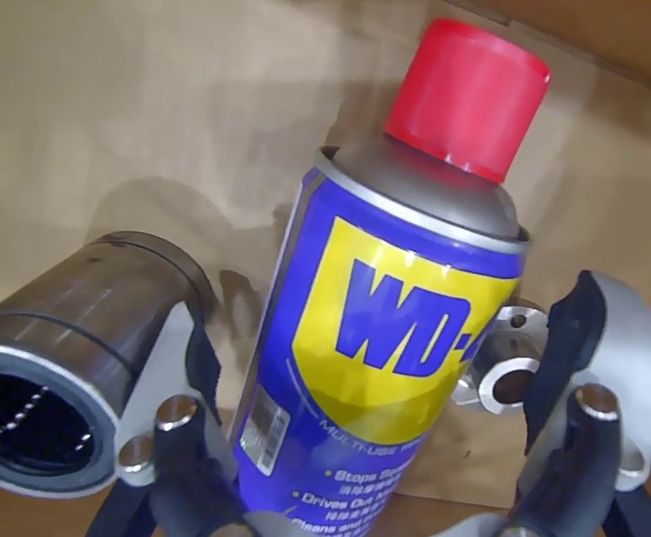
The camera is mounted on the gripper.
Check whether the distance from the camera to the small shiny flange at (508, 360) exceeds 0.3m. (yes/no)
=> no
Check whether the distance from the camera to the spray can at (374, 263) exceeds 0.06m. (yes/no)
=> yes
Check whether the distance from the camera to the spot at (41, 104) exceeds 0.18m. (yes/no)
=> no
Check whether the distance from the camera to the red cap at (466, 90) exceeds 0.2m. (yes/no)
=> no
